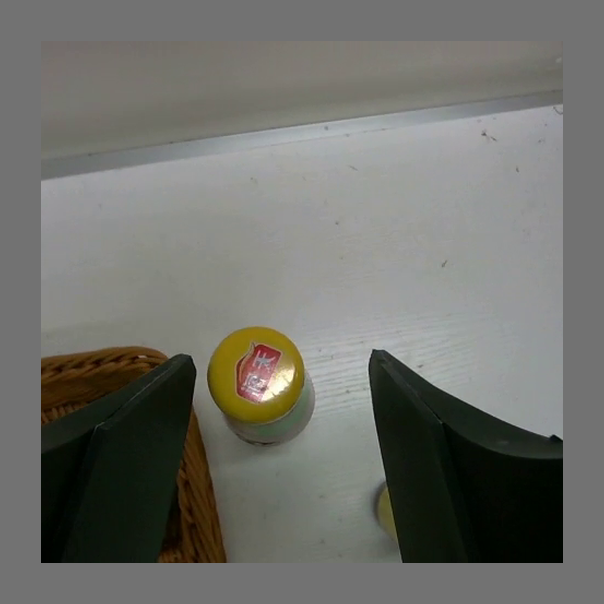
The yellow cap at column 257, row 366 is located 0.9 cm from the end effector's fingertips.
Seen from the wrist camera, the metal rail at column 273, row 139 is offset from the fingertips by 1.3 cm to the left.
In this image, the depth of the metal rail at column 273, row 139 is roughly 39.5 cm.
